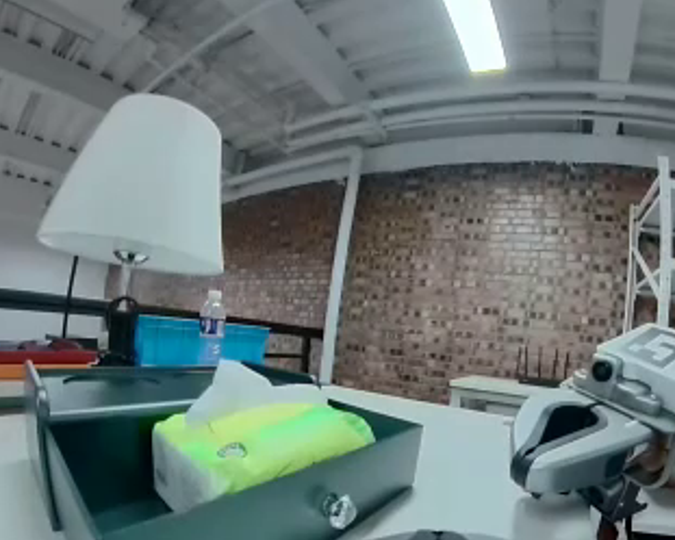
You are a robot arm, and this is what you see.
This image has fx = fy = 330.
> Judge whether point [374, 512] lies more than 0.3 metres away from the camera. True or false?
false
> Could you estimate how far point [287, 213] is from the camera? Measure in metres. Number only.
3.503
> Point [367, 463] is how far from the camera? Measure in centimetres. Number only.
18.2
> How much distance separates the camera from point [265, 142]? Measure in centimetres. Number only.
383.6
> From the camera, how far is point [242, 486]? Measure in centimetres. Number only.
13.8
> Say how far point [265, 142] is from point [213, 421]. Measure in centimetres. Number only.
402.4
